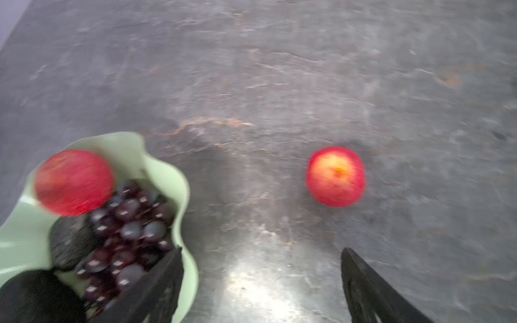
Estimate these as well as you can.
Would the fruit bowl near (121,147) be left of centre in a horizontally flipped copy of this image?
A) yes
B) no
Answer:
B
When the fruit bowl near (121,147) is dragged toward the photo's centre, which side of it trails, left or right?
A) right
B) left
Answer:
B
